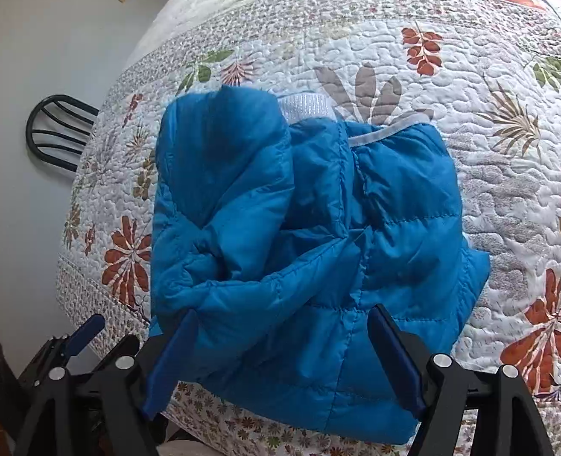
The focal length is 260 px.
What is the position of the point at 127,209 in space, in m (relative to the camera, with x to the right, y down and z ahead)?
(-0.282, -0.037, 0.426)

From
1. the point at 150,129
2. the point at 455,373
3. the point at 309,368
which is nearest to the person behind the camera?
the point at 455,373

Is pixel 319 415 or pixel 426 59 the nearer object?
pixel 319 415

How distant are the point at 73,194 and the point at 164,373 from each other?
2.710ft

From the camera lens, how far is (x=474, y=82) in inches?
7.76

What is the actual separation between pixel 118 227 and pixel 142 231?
0.305ft

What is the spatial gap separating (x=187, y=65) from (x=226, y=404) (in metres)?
0.608

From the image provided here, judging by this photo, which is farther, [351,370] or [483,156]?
[483,156]

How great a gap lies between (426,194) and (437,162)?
0.030 m

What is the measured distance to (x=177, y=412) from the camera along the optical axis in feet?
0.899

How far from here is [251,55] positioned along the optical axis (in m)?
0.366

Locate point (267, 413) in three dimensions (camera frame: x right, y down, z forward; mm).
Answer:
(-12, 162, 188)

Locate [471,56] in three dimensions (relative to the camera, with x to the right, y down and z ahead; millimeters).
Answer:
(230, -212, 203)

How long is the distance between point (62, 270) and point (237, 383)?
72.0cm

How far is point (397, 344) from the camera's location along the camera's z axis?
8.2cm

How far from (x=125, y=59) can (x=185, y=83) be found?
4.035ft

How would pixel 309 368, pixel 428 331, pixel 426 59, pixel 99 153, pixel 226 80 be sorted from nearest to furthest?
pixel 428 331
pixel 309 368
pixel 426 59
pixel 226 80
pixel 99 153

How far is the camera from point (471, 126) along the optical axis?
19.9 centimetres

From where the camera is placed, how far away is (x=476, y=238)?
0.613 ft

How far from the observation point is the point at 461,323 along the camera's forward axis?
5.80 inches

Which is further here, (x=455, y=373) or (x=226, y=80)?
(x=226, y=80)

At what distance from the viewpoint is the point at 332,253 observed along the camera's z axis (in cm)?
16.3

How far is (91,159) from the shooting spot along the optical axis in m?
0.598
